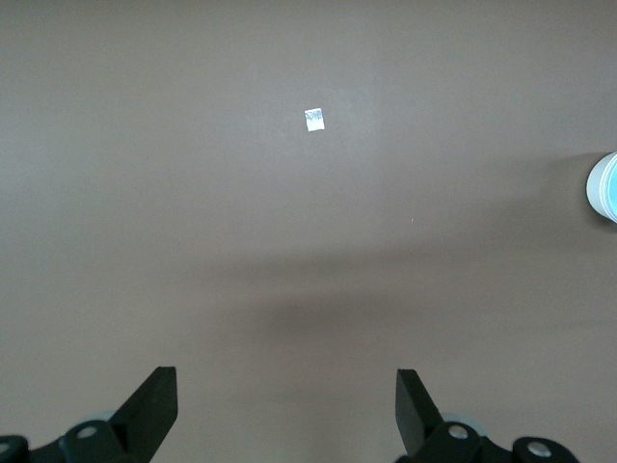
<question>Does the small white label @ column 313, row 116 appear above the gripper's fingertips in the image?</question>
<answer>yes</answer>
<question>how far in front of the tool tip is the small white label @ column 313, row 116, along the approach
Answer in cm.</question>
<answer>about 39.7 centimetres</answer>
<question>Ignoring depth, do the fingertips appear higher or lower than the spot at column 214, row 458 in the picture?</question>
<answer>higher</answer>
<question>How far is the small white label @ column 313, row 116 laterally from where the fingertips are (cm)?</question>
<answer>right 1.3 centimetres</answer>
